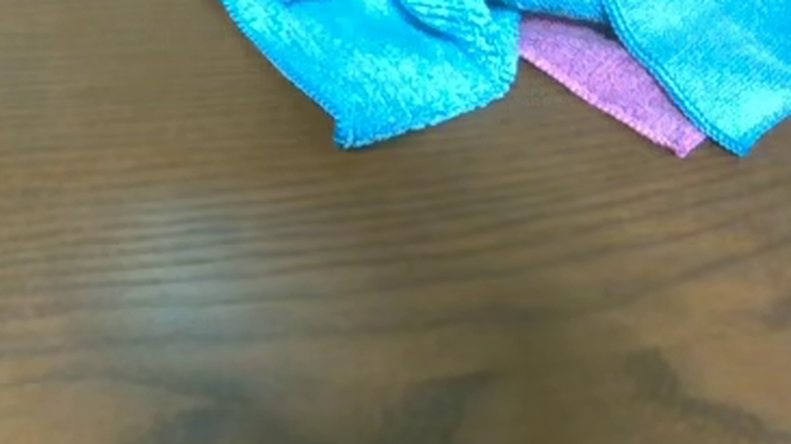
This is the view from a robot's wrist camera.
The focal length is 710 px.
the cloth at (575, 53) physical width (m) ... 0.023
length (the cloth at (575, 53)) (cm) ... 8.0
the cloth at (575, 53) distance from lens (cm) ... 26.4
